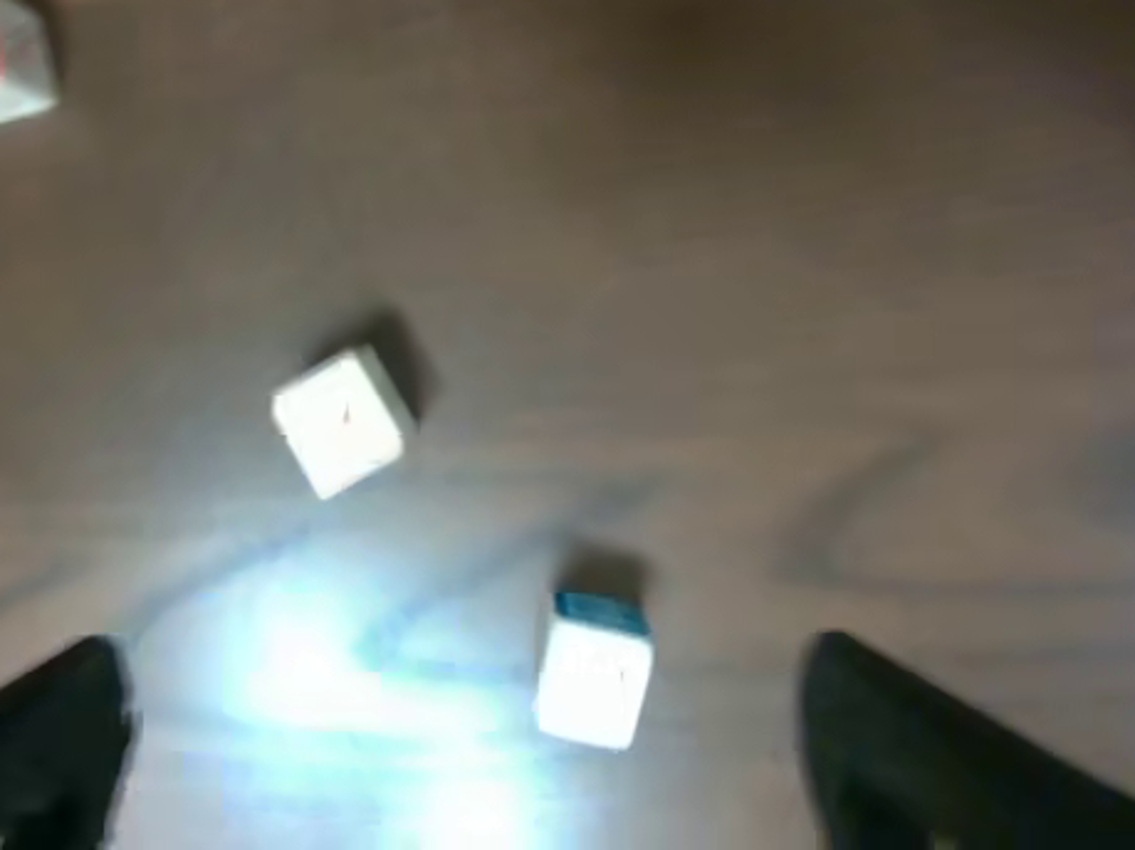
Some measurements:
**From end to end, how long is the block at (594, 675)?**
4.4 centimetres

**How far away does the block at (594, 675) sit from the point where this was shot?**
23.4 centimetres

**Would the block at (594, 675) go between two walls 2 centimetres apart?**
no

